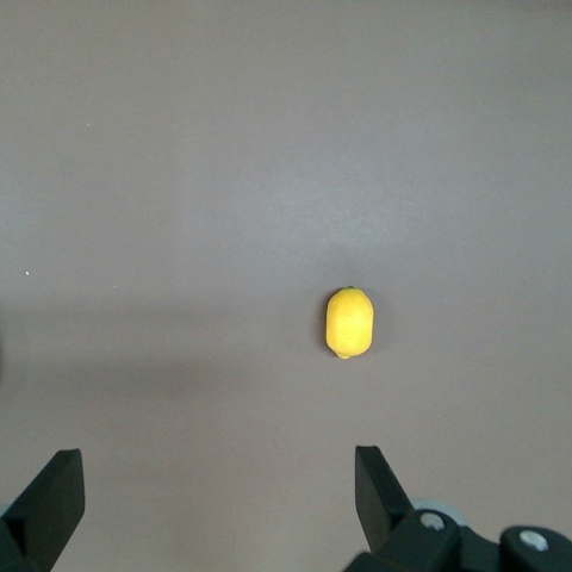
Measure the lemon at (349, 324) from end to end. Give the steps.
Real span ≈ 8.6 cm
Endpoints: (348, 357), (352, 288)
Apparent span = sqrt((352 - 348)^2 + (357 - 288)^2) = 69 px
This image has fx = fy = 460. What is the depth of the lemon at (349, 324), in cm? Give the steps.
Distance from the camera = focal length * real span / apparent span = 460 * 8.6 / 69 = 57.3 cm
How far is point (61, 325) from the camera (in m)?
0.618
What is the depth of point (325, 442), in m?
0.633
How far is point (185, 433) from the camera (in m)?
0.631
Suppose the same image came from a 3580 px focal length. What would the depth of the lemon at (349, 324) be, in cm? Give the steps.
Distance from the camera = focal length * real span / apparent span = 3580 * 8.6 / 69 = 446.2 cm
